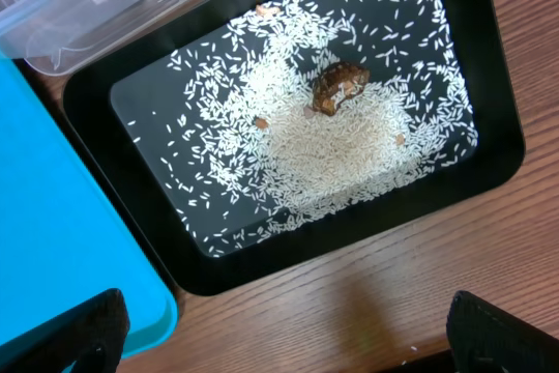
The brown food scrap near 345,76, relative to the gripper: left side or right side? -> right
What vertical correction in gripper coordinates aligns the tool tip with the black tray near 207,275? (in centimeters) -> down by 11.9 centimeters
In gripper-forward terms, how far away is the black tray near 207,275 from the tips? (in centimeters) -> ~15.8 centimeters
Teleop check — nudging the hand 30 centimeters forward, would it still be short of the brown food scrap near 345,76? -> nope
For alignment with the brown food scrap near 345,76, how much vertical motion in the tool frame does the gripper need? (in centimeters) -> up by 4.4 centimeters
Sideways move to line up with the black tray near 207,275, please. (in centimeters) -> left by 6.9 centimeters
